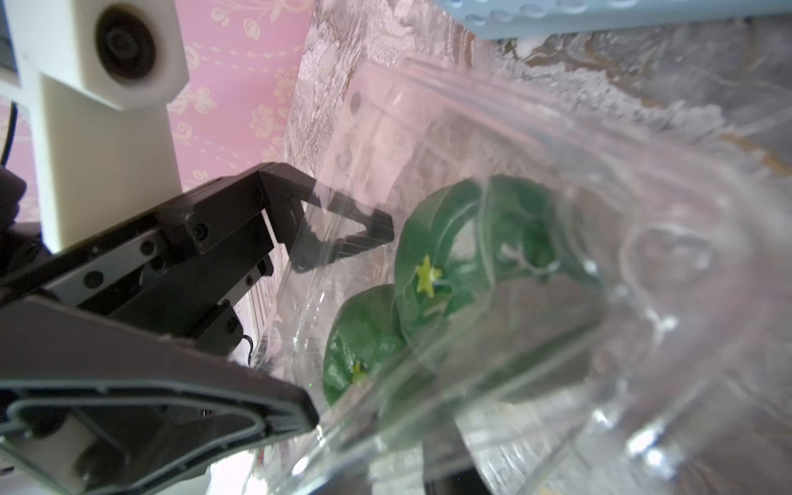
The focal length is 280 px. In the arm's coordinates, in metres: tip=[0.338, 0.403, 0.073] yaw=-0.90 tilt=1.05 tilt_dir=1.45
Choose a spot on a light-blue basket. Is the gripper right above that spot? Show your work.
Light-blue basket: at (496, 19)
Where the gripper would land: (397, 401)
Offset right in the picture: about 0.028 m
Offset up in the picture: about 0.146 m
Picture right, in the arm's axes = (cos(yaw), sin(yaw)) = (cos(-0.90), sin(-0.90)) = (0.622, -0.783)
Picture up, in the arm's axes = (-sin(yaw), cos(yaw)) = (0.783, 0.622)
Move = offset right * picture right + offset up * picture up = 0.028 * (0.622, -0.783) + 0.146 * (0.783, 0.622) = (0.132, 0.069) m
Target = tip + move = (0.338, 0.403) + (0.132, 0.069) = (0.470, 0.472) m
Distance to move = sqrt(0.132^2 + 0.069^2) = 0.149 m
Lined up (within 0.02 m)? 0.149 >= 0.02, so no
